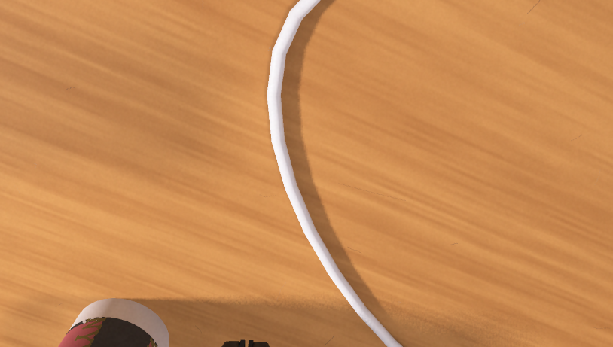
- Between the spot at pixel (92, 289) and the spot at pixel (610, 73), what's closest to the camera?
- the spot at pixel (610, 73)
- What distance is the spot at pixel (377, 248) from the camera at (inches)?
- ~9.8 in
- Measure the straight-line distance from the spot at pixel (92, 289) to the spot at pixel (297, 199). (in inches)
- ~5.0 in
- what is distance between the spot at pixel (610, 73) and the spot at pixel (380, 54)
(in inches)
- ~3.9 in
